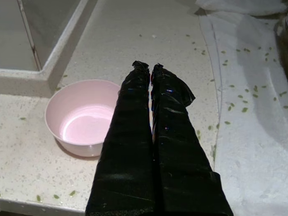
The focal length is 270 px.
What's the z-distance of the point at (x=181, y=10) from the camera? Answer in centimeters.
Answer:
66.1 cm
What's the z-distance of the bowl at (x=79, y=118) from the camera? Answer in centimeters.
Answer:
41.3 cm
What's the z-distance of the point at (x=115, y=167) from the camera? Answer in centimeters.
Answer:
8.2 cm
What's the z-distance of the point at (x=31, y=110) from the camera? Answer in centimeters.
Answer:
41.9 cm
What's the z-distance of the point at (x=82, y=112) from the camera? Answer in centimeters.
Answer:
41.8 cm
